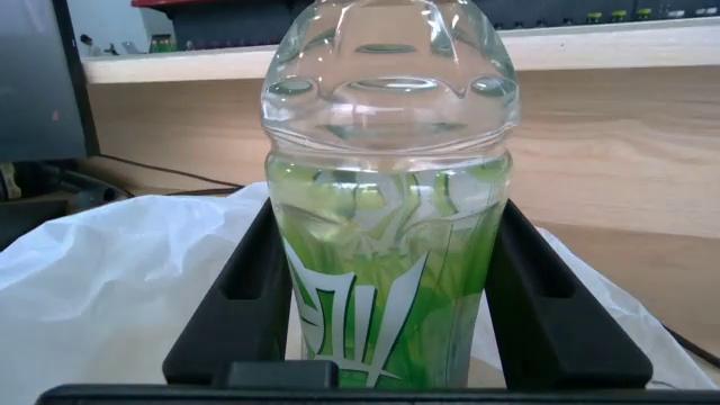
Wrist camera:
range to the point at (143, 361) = 14.3 centimeters
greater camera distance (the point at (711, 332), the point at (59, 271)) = The point at (711, 332)
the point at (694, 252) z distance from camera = 30.2 centimeters
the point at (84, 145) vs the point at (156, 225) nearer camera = The point at (156, 225)
